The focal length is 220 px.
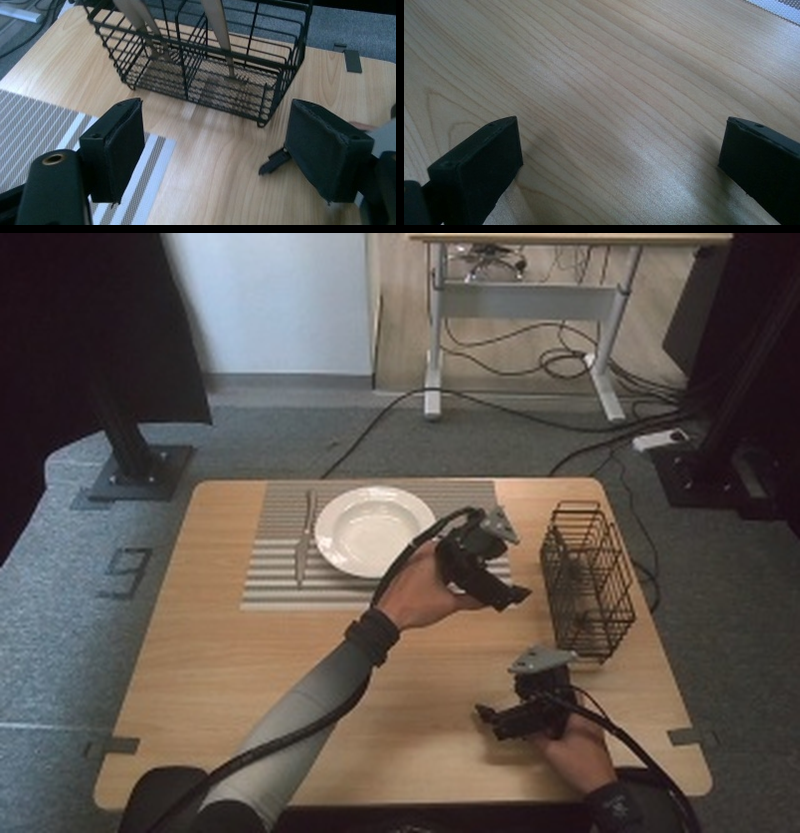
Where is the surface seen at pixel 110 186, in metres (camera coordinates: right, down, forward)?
(-0.029, 0.025, 0.072)

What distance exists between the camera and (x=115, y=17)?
0.41 m

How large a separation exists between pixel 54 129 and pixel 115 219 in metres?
0.16

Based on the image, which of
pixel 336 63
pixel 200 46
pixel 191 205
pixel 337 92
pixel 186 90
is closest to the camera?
pixel 200 46

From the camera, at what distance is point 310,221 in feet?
0.75

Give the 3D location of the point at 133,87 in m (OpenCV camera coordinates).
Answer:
(-0.095, -0.037, 0.321)

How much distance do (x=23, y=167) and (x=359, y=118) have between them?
0.44 meters

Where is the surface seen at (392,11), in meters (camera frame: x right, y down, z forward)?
(0.908, -0.472, 0.993)

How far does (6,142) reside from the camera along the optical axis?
0.29 meters

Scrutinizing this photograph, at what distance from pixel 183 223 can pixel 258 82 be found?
0.21 meters

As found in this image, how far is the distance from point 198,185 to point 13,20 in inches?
73.35

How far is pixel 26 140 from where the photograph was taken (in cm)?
29.5

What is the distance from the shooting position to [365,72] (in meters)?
0.32

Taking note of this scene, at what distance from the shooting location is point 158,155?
273 millimetres

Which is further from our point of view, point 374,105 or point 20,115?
point 20,115

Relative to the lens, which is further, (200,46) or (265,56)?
(265,56)

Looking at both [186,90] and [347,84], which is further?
[347,84]

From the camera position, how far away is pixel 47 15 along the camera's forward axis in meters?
1.47

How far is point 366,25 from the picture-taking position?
4.053ft

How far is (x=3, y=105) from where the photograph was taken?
0.32 metres

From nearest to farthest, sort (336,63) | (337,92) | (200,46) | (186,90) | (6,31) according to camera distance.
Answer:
(200,46)
(186,90)
(337,92)
(336,63)
(6,31)

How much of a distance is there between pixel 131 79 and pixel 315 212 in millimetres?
293

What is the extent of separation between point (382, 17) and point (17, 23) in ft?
7.52
